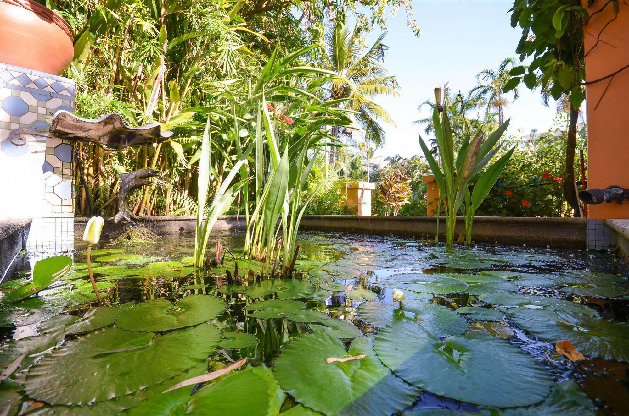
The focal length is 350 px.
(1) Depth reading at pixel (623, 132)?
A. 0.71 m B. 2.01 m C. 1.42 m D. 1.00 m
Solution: B. 2.01 m
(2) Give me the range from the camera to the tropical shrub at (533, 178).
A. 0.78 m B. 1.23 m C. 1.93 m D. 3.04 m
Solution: D. 3.04 m
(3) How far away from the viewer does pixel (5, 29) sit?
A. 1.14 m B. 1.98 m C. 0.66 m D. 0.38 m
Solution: B. 1.98 m
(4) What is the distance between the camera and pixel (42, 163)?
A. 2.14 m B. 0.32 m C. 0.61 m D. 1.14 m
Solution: A. 2.14 m
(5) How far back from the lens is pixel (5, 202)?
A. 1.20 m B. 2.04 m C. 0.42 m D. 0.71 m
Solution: B. 2.04 m
